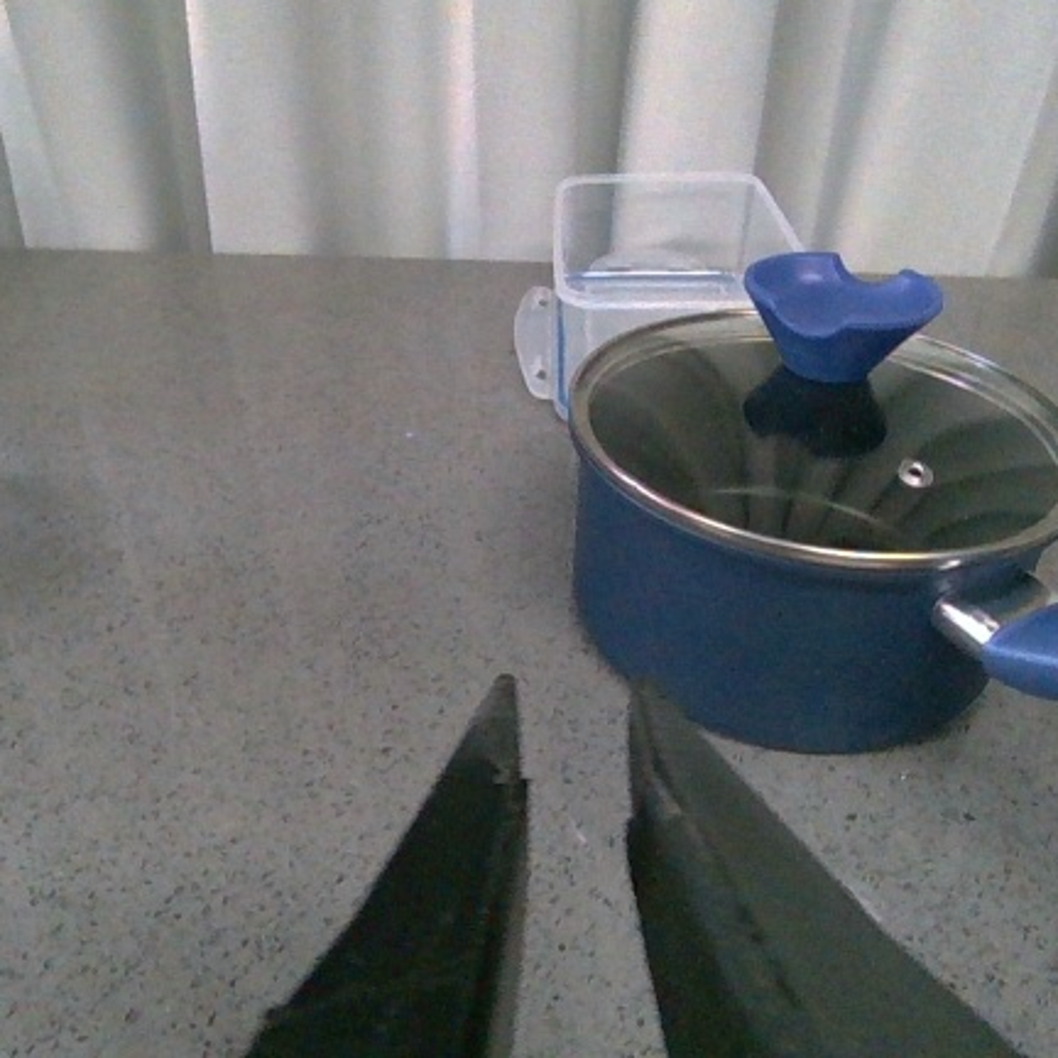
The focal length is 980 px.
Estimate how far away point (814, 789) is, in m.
0.32
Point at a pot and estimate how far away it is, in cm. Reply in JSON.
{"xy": [782, 598], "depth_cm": 29.2}
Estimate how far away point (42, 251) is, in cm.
76.9
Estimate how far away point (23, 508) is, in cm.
46.0
